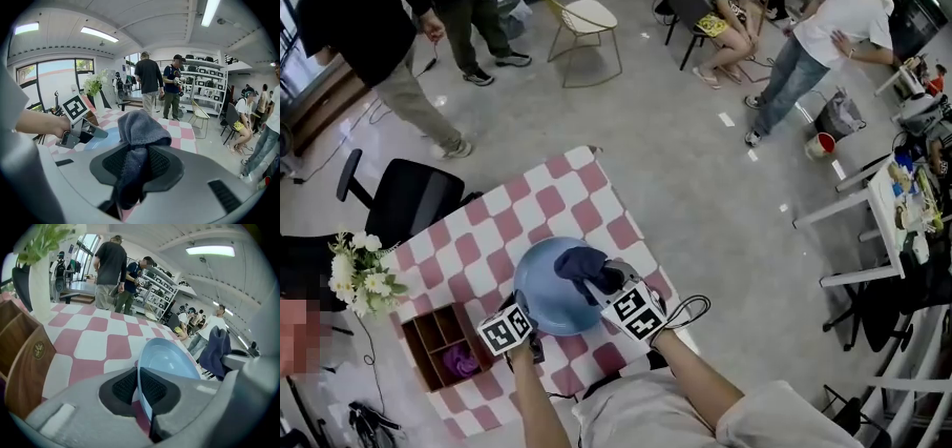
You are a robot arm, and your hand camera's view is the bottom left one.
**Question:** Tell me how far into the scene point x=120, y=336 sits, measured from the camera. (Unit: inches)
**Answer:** 8.2

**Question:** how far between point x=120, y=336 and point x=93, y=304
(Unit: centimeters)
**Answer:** 246.6

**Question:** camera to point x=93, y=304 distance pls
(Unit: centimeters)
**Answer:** 188.9

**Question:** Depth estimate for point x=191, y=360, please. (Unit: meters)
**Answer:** 0.266

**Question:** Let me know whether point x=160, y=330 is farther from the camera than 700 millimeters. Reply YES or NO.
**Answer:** NO

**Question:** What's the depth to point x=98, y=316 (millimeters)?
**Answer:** 237

